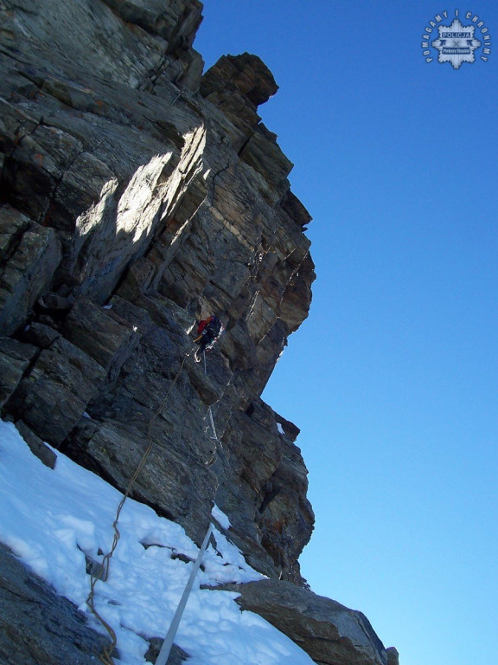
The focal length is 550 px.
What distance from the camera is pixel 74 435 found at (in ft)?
48.4

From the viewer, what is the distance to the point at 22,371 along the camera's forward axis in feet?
43.1

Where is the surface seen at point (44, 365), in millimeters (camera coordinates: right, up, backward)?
(-5319, -866, -14312)

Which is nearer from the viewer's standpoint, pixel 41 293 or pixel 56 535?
pixel 56 535

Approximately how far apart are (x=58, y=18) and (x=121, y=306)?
1332 centimetres

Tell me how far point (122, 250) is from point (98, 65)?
1079cm

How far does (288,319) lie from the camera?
146 ft

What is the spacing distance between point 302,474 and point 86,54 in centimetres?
2764

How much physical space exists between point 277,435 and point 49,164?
85.0 ft

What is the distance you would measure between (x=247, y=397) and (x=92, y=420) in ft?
67.2

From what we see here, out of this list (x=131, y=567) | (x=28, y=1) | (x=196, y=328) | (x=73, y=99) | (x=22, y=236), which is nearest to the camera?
(x=131, y=567)

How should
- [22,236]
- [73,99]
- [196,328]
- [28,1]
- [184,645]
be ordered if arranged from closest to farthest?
1. [184,645]
2. [22,236]
3. [73,99]
4. [28,1]
5. [196,328]

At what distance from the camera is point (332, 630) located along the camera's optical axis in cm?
1216

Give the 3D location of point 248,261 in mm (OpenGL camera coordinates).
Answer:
(-26, 4290, -33094)

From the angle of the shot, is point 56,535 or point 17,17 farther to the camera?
point 17,17

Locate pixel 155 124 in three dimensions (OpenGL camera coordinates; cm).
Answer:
(-375, 831, -2200)

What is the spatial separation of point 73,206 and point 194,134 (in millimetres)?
10628

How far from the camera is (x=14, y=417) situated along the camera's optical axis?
13.2 meters

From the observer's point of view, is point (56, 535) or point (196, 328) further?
point (196, 328)

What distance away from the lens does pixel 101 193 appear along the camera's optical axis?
1570 cm

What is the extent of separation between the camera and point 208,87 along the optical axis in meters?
41.3

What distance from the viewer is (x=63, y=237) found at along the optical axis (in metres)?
15.1

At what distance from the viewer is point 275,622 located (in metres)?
12.3
